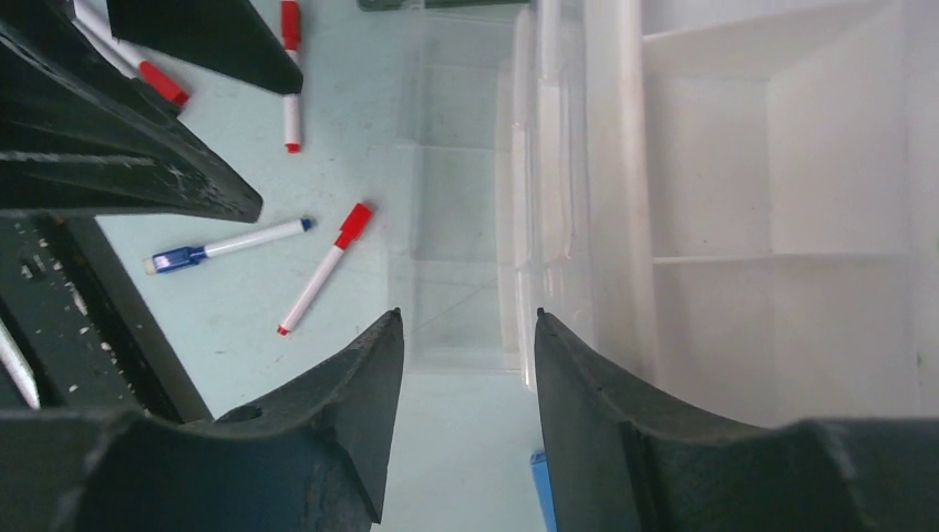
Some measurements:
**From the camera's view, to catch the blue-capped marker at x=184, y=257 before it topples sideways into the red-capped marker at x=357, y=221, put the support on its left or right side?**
right

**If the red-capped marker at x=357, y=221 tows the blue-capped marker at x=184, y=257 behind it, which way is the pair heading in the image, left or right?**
right

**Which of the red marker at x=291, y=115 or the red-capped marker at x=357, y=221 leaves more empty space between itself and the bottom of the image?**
the red marker

